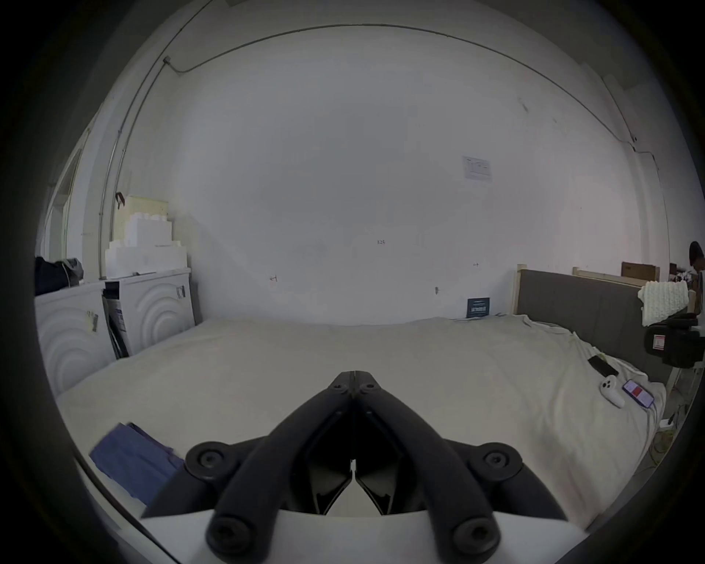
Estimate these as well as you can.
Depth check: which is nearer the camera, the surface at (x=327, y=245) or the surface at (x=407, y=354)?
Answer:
the surface at (x=407, y=354)
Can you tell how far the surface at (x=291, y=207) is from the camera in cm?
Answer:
114.7 centimetres
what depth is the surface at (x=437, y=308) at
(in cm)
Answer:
119.6 centimetres
